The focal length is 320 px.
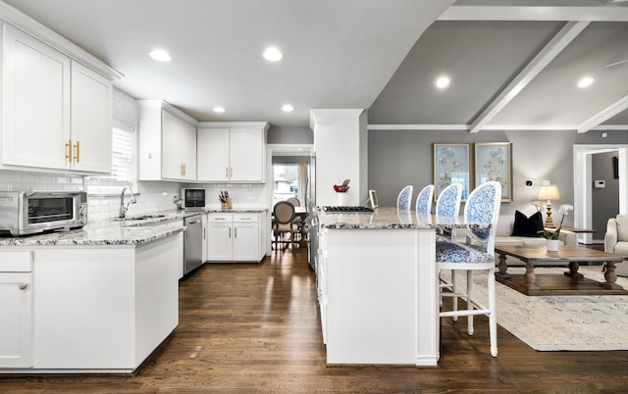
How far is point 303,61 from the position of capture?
2785mm

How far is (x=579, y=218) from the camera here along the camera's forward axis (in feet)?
19.1

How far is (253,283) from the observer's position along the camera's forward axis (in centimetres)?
389

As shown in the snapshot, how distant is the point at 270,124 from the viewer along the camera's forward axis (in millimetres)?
5402

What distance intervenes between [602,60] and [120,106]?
6.00 metres

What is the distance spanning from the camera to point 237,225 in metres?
4.94

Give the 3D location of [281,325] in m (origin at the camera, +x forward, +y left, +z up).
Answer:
(2.66, 0.28, -1.08)

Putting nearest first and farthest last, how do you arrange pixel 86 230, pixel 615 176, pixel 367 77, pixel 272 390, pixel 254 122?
pixel 272 390, pixel 86 230, pixel 367 77, pixel 254 122, pixel 615 176

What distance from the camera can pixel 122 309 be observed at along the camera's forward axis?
6.21ft

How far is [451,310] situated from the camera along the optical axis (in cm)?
295

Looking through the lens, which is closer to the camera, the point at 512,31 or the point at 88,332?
the point at 88,332

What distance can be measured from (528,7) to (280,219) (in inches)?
184

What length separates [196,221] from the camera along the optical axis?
4512mm

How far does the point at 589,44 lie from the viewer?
12.5 feet

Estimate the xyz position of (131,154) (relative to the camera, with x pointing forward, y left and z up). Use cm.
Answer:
(387, 222, 52)

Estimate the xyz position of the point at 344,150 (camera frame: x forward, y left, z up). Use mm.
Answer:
(4371, -426, 642)

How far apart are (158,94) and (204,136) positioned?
145cm

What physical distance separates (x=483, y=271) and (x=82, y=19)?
508cm

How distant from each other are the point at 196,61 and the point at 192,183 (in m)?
2.92

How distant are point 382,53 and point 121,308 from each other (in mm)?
2633

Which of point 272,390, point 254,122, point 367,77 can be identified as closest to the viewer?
point 272,390

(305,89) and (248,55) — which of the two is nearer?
(248,55)

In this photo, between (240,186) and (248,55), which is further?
(240,186)
